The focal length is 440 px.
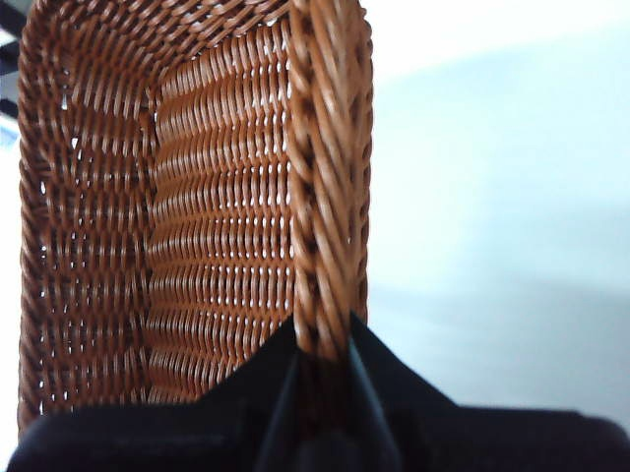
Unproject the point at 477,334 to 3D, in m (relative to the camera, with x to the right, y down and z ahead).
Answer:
(0.092, 0.060, 0.265)

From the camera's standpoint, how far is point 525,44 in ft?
1.04

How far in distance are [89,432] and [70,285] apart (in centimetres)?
19.3

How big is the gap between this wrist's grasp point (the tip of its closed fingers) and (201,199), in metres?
0.12

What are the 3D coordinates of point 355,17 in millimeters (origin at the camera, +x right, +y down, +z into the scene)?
(9, -58, 119)

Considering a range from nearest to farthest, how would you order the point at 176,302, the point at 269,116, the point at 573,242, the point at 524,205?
the point at 269,116 → the point at 176,302 → the point at 573,242 → the point at 524,205

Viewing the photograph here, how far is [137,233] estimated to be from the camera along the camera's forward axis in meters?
0.25

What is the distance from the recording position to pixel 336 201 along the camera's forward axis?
109mm

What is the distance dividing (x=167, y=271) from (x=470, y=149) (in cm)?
21.5

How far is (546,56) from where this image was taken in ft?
0.99

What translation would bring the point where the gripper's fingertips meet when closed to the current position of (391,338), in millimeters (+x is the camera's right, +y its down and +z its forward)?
(46, 44, 163)

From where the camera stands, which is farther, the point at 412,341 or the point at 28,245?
the point at 412,341

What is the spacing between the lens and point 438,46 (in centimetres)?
35.9

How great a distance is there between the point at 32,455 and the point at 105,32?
0.23m

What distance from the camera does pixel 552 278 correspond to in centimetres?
25.3

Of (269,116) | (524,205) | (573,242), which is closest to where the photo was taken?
(269,116)

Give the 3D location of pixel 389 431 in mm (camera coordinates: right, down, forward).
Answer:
(11, 33, 75)

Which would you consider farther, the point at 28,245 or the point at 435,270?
the point at 435,270

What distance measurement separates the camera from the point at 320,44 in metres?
0.11

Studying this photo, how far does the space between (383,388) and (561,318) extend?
0.20m

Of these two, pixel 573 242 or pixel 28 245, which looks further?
pixel 573 242

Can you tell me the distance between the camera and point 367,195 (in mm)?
135

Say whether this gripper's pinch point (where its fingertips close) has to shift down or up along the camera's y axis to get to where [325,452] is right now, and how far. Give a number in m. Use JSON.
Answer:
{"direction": "down", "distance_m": 0.019}

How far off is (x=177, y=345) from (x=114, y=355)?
36 mm

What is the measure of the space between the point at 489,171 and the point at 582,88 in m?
0.07

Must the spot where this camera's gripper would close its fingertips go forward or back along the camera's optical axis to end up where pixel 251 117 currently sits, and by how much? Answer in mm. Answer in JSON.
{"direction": "forward", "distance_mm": 69}

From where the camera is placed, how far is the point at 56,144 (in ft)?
0.73
